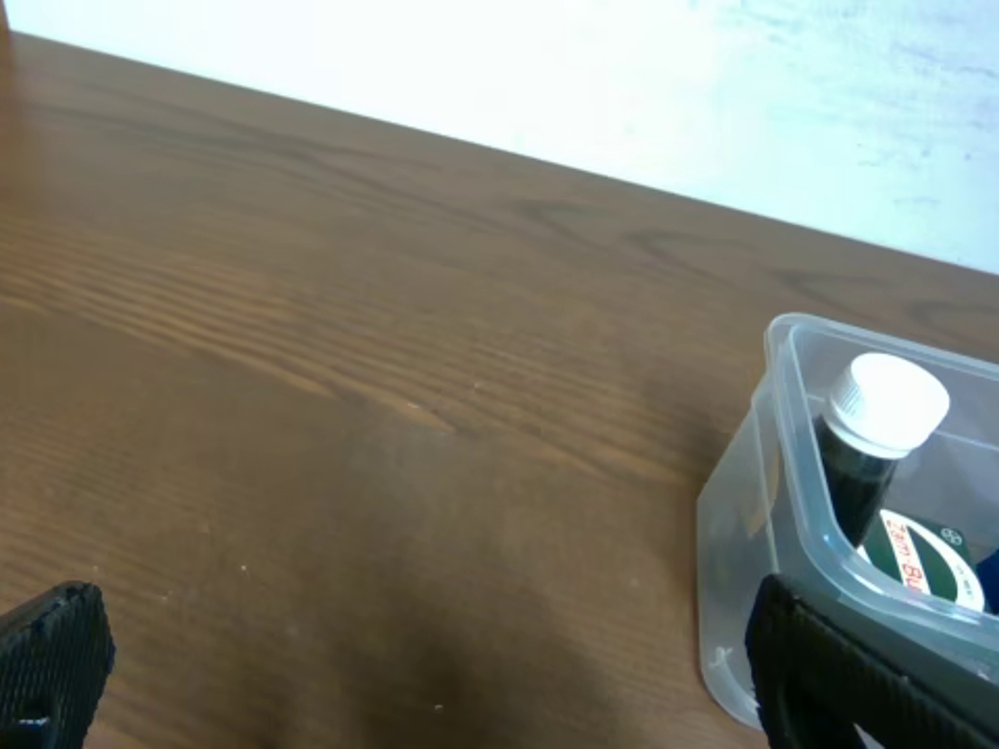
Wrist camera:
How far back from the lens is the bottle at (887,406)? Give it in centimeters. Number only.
20.7
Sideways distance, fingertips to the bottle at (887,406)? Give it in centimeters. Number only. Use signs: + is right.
+14.7
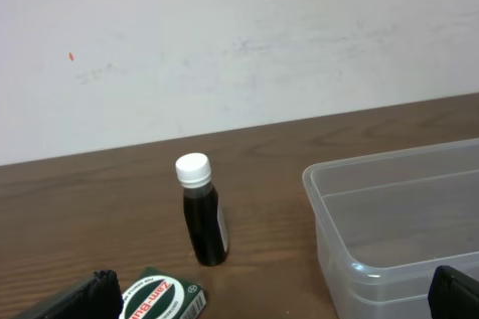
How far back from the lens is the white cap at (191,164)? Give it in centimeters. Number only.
29.8
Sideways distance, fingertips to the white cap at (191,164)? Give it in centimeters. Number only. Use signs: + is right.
-6.8
